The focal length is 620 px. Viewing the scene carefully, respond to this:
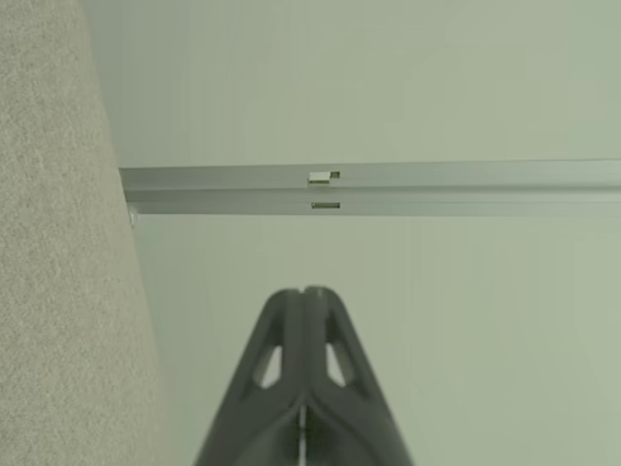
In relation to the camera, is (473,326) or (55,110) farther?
(473,326)

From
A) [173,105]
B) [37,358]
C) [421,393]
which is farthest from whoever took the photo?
[421,393]

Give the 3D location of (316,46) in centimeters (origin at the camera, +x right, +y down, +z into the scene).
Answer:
(0.6, -18.7, 64.1)

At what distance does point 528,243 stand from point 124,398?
518 millimetres

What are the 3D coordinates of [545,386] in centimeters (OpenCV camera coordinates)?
(31.2, 20.5, 82.2)

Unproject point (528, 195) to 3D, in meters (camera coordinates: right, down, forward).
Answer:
(0.242, -0.040, 0.706)

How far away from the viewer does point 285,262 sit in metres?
0.783

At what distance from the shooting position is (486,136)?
67.0cm

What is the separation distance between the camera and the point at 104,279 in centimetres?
35.4

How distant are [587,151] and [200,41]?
1.385 feet

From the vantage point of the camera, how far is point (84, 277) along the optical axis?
1.076 ft

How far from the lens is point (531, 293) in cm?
76.0

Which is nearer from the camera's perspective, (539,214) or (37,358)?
(37,358)

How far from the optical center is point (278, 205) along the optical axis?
744 mm

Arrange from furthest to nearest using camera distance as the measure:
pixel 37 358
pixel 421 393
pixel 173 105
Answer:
pixel 421 393 > pixel 173 105 > pixel 37 358

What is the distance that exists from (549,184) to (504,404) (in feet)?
1.055

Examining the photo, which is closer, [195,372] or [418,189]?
[418,189]

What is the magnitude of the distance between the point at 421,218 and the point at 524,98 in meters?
0.169

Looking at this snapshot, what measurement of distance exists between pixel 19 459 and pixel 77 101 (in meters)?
0.184

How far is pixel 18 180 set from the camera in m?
0.264

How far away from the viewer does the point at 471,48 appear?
63.1cm

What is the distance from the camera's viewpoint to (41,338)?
0.909 feet

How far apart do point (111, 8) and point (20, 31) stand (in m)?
0.412
